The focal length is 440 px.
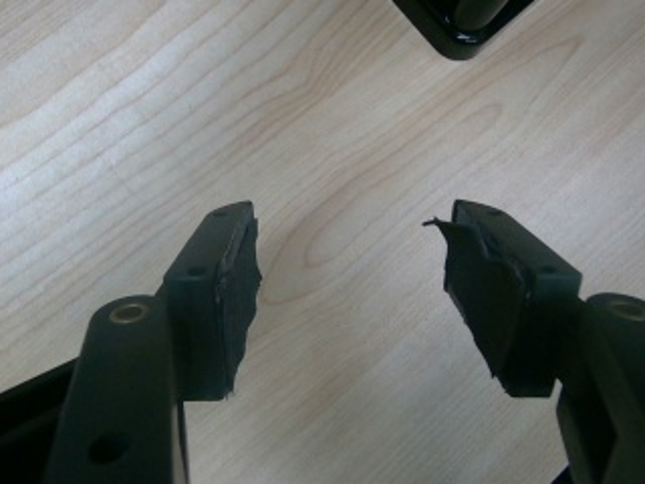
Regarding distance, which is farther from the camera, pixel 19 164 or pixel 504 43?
pixel 504 43

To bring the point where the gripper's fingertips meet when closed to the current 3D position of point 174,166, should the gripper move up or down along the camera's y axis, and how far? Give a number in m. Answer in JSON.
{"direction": "up", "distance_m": 0.024}

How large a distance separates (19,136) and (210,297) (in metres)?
0.136

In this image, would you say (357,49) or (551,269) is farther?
(357,49)

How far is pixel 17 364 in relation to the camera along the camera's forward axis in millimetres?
157

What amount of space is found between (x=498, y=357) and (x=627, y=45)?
183 millimetres

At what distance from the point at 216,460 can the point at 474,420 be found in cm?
10.0

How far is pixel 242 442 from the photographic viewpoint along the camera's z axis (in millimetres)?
162

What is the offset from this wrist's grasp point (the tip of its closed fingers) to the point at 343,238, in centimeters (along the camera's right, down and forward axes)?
(0.4, 0.3, 6.4)

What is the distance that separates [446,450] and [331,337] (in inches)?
2.49

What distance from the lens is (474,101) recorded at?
0.181m

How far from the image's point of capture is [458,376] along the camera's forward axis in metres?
0.172

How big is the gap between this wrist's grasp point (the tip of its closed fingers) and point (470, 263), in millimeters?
32

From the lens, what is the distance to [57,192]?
6.38 inches

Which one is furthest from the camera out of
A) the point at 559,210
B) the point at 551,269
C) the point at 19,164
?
the point at 559,210

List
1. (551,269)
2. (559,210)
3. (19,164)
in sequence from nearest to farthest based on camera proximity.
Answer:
(551,269) → (19,164) → (559,210)

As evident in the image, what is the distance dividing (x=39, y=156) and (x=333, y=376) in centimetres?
13.8

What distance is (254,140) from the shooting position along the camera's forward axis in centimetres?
17.1

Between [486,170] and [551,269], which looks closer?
[551,269]

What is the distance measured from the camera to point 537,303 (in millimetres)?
75

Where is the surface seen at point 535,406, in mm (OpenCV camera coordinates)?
(85, 66, 174)

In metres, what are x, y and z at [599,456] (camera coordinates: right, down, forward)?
(0.041, 0.032, 0.064)

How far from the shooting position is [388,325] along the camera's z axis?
171mm

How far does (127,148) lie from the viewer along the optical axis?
16.6cm

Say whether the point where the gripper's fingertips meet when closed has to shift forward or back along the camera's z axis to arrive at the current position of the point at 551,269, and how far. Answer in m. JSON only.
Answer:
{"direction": "back", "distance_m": 0.031}

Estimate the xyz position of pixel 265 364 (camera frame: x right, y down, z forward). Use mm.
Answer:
(-22, 46, 165)

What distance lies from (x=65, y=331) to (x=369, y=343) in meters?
0.113
